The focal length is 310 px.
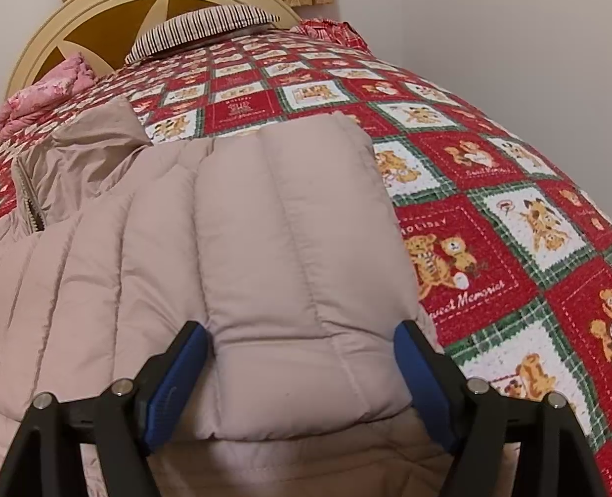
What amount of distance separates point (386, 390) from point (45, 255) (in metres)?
0.20

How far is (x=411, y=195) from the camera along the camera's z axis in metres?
0.19

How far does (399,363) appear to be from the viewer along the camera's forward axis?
0.09 m

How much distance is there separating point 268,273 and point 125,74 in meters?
1.19

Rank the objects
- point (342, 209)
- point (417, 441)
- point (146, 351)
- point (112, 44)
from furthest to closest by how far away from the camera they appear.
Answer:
point (112, 44)
point (342, 209)
point (146, 351)
point (417, 441)

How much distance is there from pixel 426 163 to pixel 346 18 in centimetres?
157.2

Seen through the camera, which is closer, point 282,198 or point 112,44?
point 282,198

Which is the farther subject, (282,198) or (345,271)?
(282,198)

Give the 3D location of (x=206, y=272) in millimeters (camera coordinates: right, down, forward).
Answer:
(-40, 10, 118)

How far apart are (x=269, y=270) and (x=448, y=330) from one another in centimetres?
8.3

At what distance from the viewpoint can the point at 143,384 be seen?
0.07 meters

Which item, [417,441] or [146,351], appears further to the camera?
[146,351]

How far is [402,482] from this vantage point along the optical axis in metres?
0.07

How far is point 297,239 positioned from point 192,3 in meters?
1.54

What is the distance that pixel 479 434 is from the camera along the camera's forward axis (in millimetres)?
50

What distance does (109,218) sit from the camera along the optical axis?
5.95 inches

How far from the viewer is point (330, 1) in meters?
1.16

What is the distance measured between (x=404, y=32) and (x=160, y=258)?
1.88m

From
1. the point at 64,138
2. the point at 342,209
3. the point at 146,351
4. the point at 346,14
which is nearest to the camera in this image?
the point at 146,351

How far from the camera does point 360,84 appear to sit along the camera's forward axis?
36.9 cm

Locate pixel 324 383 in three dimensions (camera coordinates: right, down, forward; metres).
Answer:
(0.006, 0.042, 0.088)

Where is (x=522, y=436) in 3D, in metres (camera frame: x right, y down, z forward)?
(0.060, 0.052, 0.055)

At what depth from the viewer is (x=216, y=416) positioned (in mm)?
86
